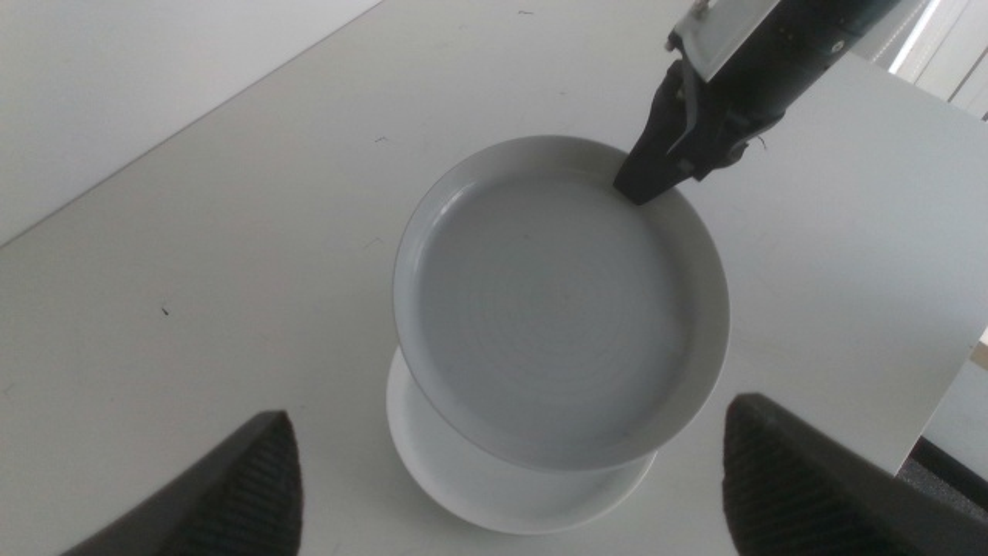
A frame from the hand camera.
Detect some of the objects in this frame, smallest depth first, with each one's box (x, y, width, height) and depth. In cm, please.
white plate: [394, 137, 335, 334]; 38.3 cm
white plate: [387, 349, 268, 185]; 45.0 cm

